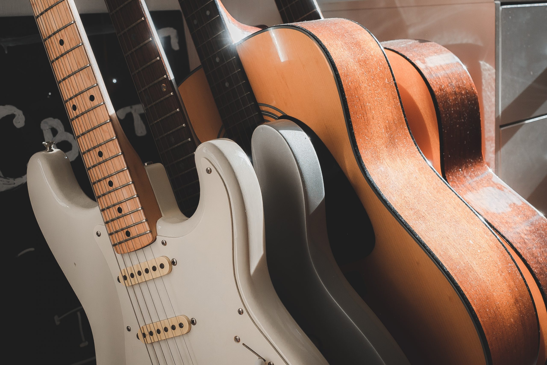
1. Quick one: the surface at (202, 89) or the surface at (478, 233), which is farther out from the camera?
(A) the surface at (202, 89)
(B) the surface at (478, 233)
A
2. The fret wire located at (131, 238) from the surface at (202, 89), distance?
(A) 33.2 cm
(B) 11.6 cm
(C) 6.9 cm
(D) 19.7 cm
A
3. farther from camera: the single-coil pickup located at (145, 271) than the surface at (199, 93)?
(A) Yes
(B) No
B
